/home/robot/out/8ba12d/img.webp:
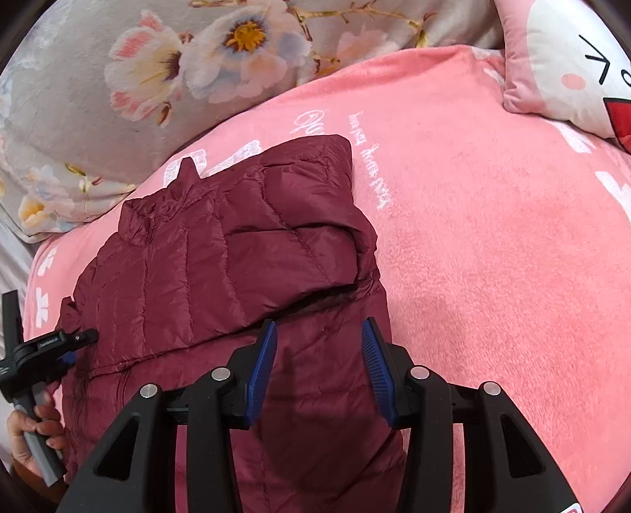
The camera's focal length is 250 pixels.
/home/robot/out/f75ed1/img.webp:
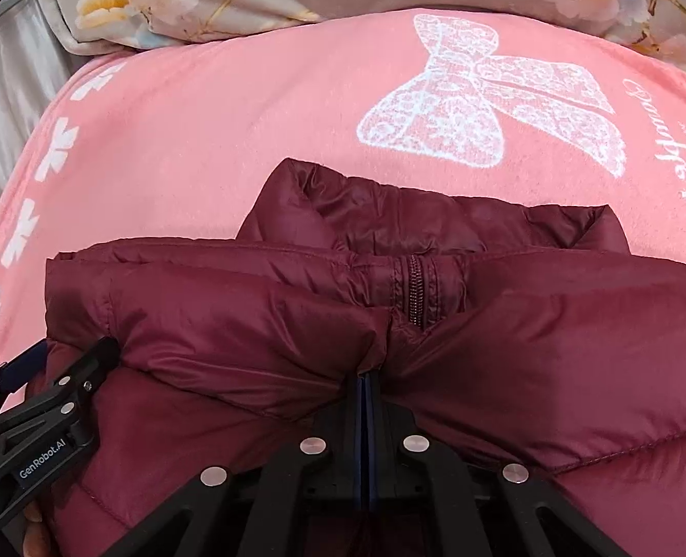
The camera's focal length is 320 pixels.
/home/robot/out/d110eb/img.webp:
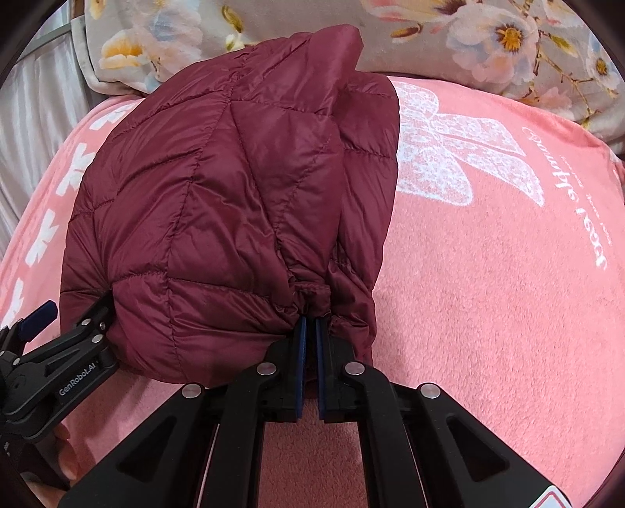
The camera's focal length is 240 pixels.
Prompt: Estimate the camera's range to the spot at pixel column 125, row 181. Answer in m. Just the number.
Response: 0.096

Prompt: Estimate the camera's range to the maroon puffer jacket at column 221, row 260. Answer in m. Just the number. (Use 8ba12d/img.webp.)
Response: 0.199

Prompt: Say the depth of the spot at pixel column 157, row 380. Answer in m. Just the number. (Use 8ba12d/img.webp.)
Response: 0.165

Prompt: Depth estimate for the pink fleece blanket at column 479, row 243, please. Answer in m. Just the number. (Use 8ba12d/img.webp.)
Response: 0.159

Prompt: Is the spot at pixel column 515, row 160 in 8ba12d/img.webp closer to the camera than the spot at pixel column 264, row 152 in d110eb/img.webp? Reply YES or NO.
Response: NO

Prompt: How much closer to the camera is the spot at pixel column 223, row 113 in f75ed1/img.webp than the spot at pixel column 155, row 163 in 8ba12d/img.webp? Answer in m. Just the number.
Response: 0.171

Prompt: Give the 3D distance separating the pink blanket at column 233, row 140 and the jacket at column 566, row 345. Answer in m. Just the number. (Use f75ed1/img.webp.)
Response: 0.276

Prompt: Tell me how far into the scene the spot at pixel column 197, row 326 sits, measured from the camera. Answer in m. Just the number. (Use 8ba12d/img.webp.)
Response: 0.182

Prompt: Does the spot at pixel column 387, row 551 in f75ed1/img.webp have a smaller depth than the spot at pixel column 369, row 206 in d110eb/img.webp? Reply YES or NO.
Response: YES

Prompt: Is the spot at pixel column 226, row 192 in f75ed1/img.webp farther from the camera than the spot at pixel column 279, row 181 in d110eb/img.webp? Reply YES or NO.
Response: YES

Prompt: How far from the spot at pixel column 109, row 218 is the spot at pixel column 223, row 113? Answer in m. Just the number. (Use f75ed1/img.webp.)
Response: 0.152

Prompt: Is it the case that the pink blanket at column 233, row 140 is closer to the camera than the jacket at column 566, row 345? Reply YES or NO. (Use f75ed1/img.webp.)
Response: NO

